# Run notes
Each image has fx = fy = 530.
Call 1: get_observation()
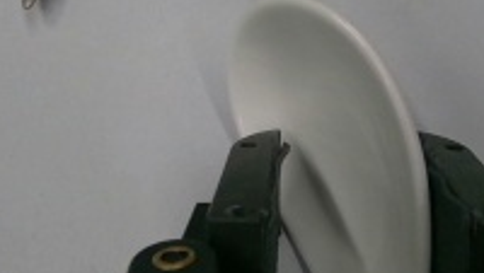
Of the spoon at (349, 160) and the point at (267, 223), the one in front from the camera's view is the point at (267, 223).
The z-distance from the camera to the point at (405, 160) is 8.3 centimeters.
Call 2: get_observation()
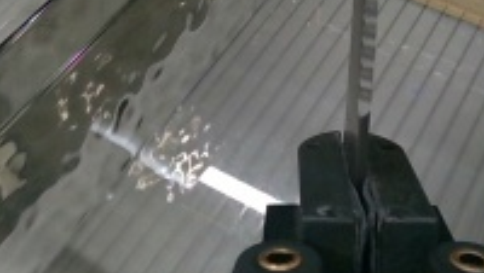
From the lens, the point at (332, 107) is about 25.4 centimeters away.
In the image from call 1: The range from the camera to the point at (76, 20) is 12.9 centimeters.
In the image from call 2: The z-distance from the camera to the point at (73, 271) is 23.0 centimeters.
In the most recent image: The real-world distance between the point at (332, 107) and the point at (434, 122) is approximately 4.9 centimeters.
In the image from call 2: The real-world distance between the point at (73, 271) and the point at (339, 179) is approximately 17.3 centimeters.
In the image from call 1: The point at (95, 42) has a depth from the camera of 12.6 centimeters.
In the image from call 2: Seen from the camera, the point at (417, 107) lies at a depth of 25.1 centimeters.
